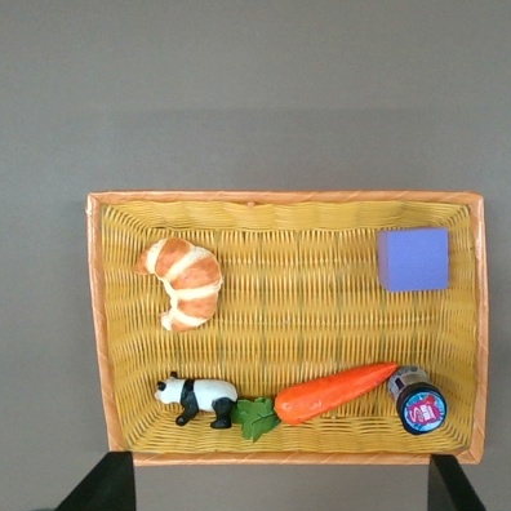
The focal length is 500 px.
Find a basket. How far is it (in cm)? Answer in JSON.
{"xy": [306, 311], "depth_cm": 56.7}
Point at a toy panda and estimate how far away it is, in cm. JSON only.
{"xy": [209, 395], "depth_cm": 54.5}
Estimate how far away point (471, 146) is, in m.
0.553
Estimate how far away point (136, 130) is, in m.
0.546
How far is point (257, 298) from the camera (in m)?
0.564
